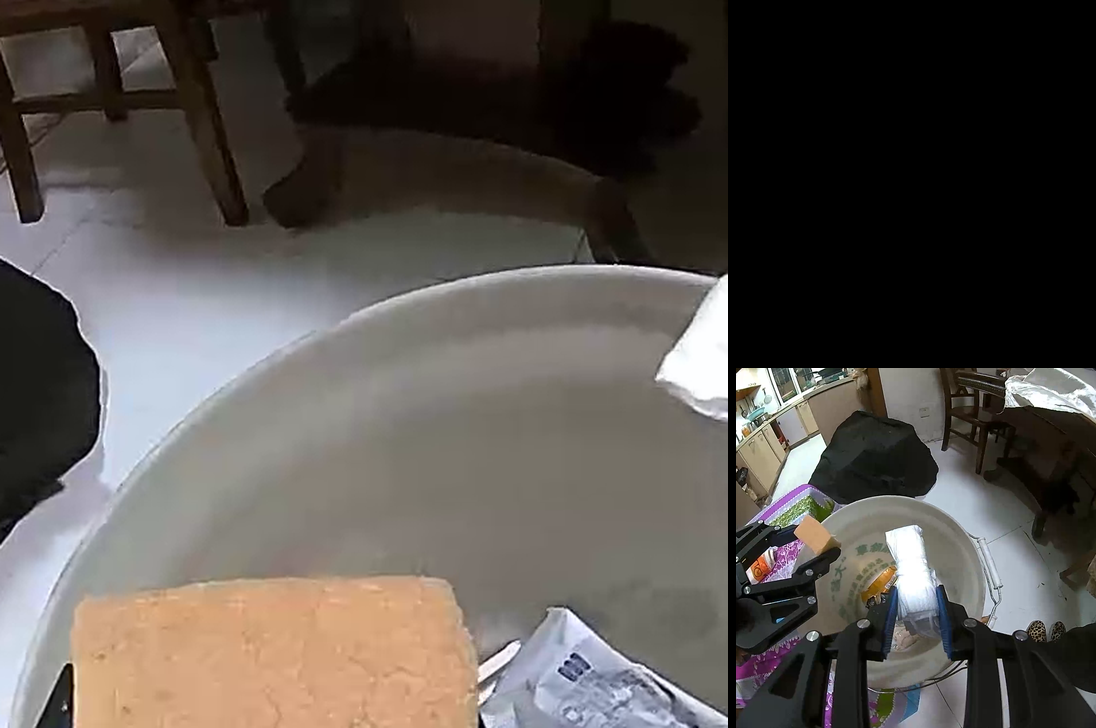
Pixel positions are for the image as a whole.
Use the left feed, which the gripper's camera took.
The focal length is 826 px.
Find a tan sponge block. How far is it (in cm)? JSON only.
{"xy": [269, 708], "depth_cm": 9.3}
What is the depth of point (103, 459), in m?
0.97
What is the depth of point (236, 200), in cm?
116.3
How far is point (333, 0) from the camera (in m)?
1.20
